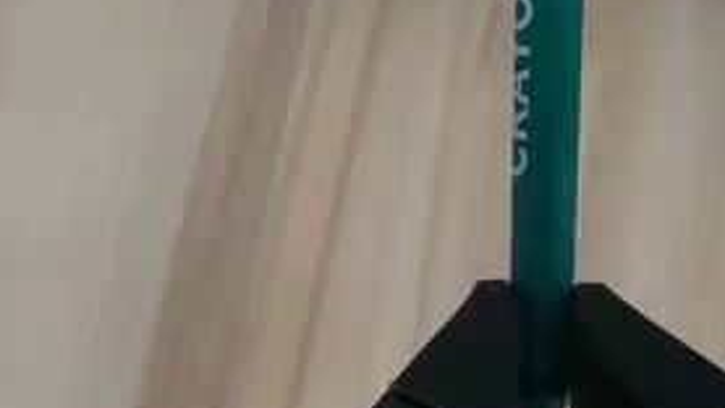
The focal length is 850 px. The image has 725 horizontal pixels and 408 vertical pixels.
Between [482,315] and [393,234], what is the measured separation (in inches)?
8.51

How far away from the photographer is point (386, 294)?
1.009ft

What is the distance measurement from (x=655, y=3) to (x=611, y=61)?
3.2 centimetres

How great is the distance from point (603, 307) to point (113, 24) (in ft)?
0.818

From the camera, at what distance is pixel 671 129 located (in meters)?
0.325

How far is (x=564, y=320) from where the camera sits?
10.2 cm

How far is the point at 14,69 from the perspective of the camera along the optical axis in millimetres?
300

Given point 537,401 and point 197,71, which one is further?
point 197,71

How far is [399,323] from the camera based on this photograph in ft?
1.008

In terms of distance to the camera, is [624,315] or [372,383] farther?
[372,383]

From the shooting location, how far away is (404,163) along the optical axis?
31.2cm

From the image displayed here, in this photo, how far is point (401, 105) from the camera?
12.36 inches

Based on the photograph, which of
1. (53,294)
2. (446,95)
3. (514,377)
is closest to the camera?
(514,377)

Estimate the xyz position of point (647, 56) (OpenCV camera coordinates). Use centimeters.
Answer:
(11.5, -5.9, 32.7)

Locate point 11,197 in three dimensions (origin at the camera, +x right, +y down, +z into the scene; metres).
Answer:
(-0.114, -0.003, 0.297)

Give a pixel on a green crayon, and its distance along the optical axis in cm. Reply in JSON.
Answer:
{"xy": [550, 61], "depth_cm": 9.4}

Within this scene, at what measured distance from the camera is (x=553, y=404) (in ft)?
0.341

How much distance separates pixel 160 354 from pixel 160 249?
3.5cm
